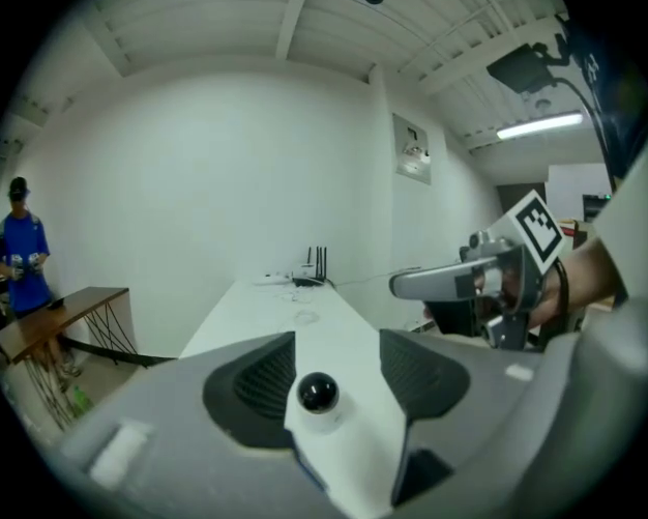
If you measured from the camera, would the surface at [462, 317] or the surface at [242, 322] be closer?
It looks like the surface at [462, 317] is nearer.
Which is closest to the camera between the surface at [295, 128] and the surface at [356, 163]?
The surface at [295, 128], by the look of it.
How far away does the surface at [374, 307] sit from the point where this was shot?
It's 49.0 inches away.
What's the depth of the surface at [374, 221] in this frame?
The depth is 47.3 inches.
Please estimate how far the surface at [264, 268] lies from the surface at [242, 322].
Roughly 22.0 inches in a straight line.
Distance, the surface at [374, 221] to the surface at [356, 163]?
Best guess: 19.6 inches.
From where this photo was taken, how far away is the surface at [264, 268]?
Looks like 40.7 inches.
